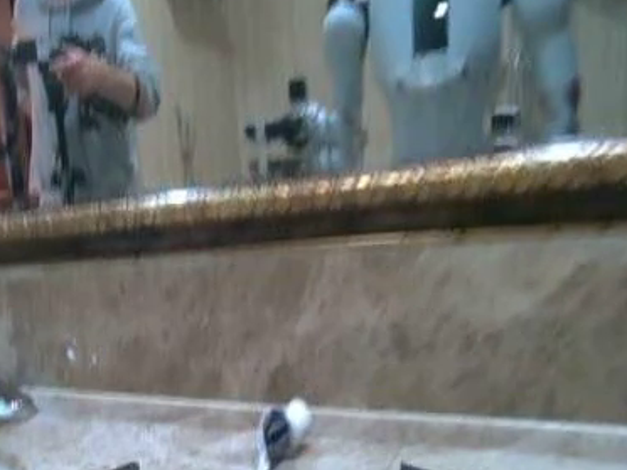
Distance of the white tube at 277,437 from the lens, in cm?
35.7
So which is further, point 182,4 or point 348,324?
point 182,4
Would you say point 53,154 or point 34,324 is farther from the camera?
point 53,154
